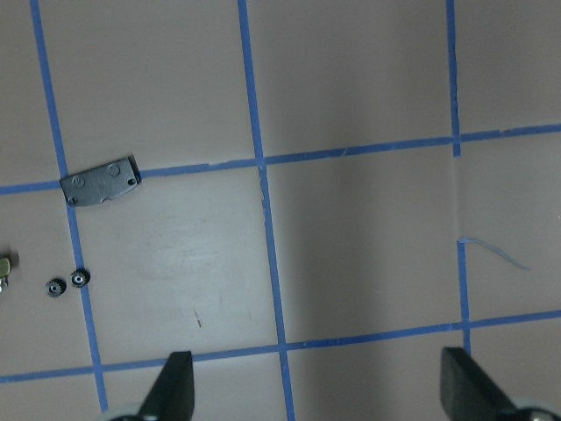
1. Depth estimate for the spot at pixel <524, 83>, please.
49.6 cm.
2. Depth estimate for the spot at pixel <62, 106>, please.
48.6 cm.
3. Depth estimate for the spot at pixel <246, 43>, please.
48.1 cm.
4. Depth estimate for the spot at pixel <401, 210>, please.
51.1 cm.
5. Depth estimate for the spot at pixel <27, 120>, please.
48.7 cm.
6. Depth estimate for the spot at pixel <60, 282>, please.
51.0 cm.
